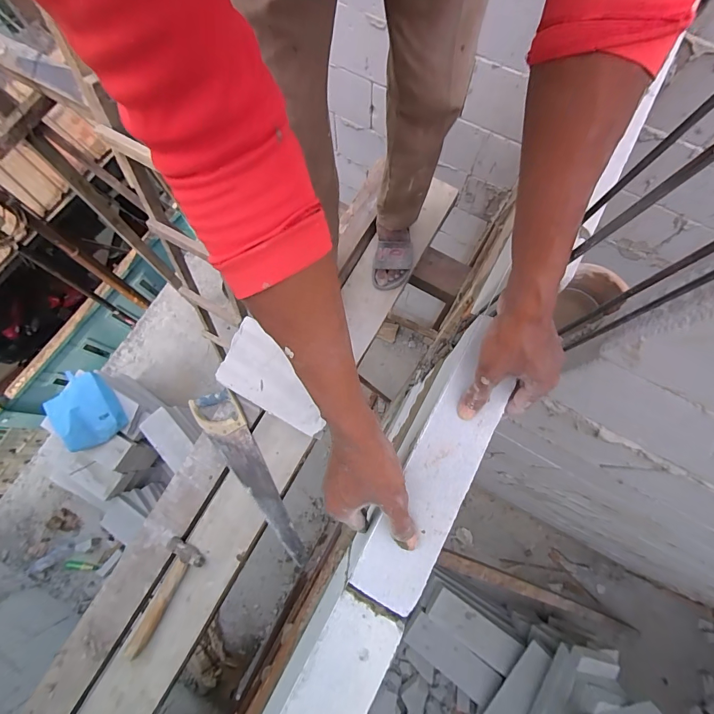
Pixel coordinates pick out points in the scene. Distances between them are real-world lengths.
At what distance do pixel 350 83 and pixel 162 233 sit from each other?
0.997m

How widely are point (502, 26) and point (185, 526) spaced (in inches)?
62.03

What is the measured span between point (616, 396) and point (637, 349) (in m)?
0.152

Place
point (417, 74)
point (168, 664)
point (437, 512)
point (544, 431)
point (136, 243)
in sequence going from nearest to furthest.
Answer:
point (437, 512)
point (417, 74)
point (544, 431)
point (168, 664)
point (136, 243)

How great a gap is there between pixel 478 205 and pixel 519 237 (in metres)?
1.411

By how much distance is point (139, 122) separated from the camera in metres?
0.210

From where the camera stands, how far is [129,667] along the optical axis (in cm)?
96.2

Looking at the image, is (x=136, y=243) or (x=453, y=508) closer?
(x=453, y=508)

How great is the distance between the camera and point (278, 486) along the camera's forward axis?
101.5cm

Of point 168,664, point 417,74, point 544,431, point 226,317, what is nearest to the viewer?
point 417,74

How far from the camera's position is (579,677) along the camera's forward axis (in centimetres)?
188.6

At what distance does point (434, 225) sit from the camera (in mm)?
1185

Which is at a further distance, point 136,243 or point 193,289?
point 136,243

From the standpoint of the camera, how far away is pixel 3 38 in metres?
1.492

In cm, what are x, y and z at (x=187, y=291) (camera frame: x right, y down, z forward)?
(-95.4, -36.8, 210.5)

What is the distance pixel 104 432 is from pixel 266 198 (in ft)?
9.076

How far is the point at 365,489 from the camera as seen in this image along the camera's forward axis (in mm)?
365

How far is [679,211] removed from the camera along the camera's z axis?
1163mm

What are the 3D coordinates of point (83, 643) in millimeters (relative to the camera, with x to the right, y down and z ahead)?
(-712, 747, 973)

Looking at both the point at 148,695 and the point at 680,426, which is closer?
the point at 680,426

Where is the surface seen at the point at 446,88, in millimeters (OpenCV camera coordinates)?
(148, -445, 618)

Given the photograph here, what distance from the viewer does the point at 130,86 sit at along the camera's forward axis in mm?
188

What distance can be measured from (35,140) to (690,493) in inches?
97.78
